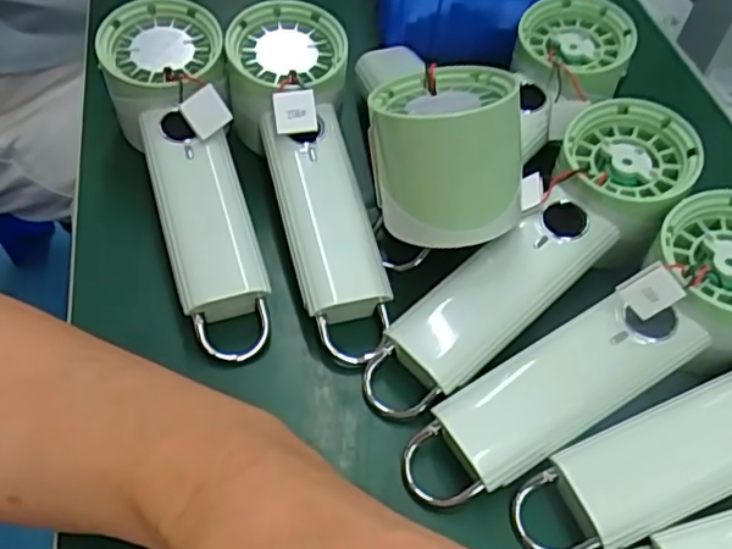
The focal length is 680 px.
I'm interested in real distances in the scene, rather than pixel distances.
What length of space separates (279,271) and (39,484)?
0.496 ft

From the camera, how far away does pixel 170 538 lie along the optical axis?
0.209 m

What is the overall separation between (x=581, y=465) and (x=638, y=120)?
17.2cm

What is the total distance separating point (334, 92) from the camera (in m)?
0.363

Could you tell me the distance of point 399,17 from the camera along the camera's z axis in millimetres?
427

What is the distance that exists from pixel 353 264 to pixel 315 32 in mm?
137

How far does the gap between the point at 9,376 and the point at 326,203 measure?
0.505 ft

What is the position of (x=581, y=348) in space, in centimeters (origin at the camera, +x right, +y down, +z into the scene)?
(9.0, 3.1, 28.5)

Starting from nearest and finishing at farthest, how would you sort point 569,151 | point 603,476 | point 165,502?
point 165,502 < point 603,476 < point 569,151

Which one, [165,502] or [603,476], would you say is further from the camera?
[603,476]

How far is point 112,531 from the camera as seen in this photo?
0.230m

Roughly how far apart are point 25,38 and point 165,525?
1.693ft

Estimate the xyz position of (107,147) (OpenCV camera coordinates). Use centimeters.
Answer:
(-14.5, -7.1, 38.3)

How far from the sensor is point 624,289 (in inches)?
10.95

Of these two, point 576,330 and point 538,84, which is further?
point 538,84

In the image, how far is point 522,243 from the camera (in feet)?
1.031

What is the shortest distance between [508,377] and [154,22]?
0.834ft

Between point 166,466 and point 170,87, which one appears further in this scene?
point 170,87

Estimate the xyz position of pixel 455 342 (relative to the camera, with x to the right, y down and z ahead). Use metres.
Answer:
(0.038, 0.029, 0.291)

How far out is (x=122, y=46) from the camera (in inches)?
14.03

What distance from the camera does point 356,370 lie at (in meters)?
0.314

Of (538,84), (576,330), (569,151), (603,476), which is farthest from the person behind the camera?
(538,84)

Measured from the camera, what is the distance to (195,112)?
331 millimetres
